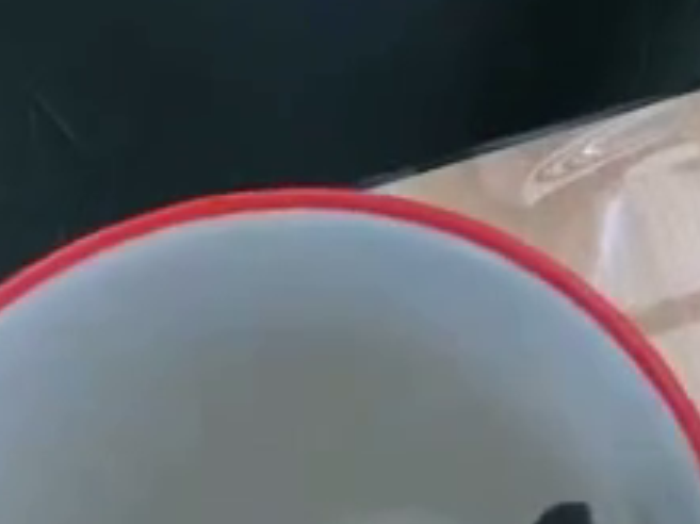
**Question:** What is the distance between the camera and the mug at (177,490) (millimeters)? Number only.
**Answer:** 120

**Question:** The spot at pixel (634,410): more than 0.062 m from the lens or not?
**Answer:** yep

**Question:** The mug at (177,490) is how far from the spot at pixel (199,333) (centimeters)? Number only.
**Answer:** 2.1

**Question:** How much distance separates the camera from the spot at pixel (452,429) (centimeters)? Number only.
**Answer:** 11.7

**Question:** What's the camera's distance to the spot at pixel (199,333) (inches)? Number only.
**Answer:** 4.4

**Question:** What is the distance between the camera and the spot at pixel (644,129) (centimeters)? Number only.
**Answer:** 22.0

